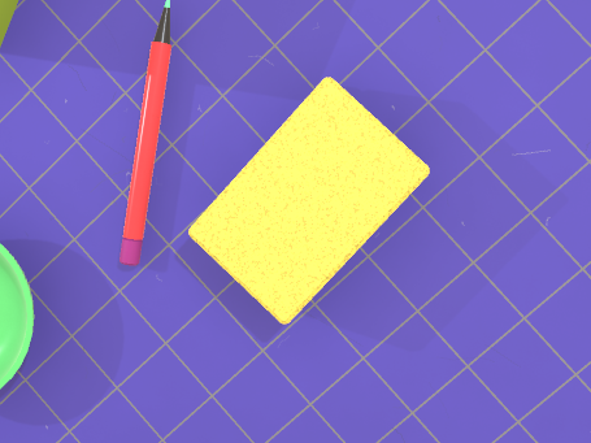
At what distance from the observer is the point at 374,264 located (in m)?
0.338

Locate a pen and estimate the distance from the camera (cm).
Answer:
(147, 140), 34.1 cm

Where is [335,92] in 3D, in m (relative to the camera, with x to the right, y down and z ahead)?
(0.017, -0.054, 0.305)

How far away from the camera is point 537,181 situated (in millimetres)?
324

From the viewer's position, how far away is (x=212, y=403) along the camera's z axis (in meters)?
0.354

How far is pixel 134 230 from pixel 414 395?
0.153 meters

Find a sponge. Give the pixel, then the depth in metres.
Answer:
(308, 200), 0.310 metres

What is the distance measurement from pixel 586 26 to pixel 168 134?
197 millimetres

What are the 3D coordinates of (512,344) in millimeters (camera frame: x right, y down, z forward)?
(99, 56, 330)

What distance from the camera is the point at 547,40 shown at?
31.9 cm

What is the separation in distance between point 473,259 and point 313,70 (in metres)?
0.114

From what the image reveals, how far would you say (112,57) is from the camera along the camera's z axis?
35.0 cm

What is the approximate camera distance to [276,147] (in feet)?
1.019

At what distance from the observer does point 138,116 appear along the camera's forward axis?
350 mm

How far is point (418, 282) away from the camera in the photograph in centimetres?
33.5
